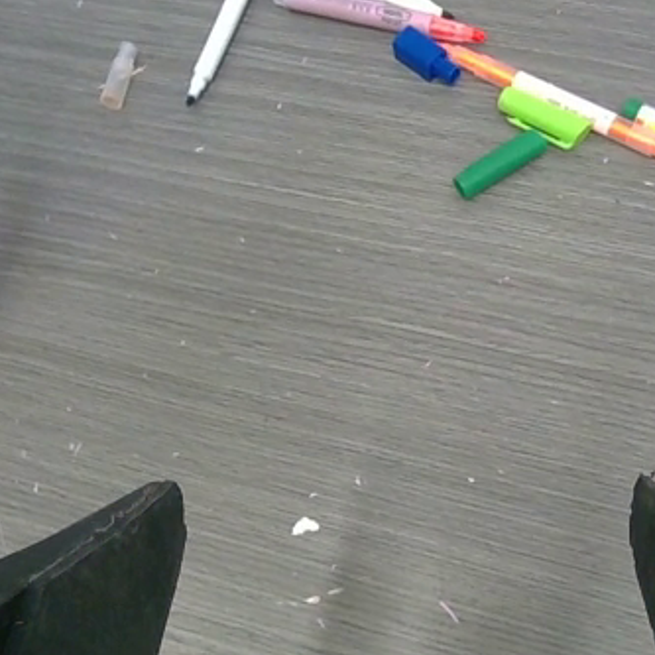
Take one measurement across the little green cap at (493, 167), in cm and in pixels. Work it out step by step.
Actual span ≈ 4.4 cm
Edges: (457, 190), (544, 136)
Apparent span = √((544 − 457)² + (190 − 136)²) = 102 px
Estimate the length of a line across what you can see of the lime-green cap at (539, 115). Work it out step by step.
Actual span ≈ 4.1 cm
Edges: (500, 96), (582, 137)
Apparent span = √((582 − 500)² + (137 − 96)²) = 92 px
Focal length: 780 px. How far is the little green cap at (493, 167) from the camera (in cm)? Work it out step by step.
Distance from the camera = focal length × actual span / apparent span = 780 × 4.4 / 102 = 33.6 cm
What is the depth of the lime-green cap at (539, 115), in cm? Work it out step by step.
Distance from the camera = focal length × actual span / apparent span = 780 × 4.1 / 92 = 34.8 cm
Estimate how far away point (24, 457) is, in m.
0.325
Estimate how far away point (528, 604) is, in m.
0.288
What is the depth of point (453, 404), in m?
0.312
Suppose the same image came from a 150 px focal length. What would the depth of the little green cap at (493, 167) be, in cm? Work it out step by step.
Distance from the camera = focal length × actual span / apparent span = 150 × 4.4 / 102 = 6.5 cm
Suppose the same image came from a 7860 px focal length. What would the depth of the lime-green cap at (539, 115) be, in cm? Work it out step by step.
Distance from the camera = focal length × actual span / apparent span = 7860 × 4.1 / 92 = 350.3 cm
